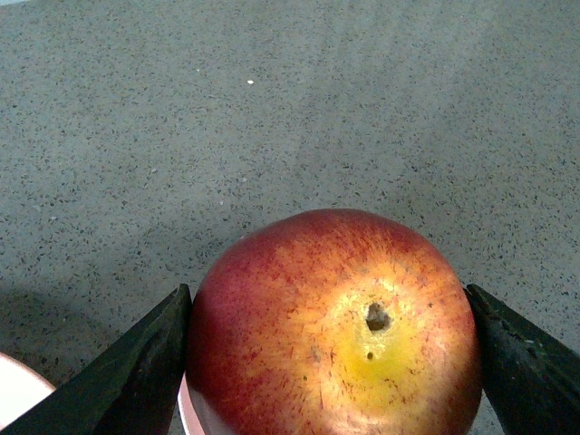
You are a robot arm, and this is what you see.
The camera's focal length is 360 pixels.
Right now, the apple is 2.7cm from the gripper tips.
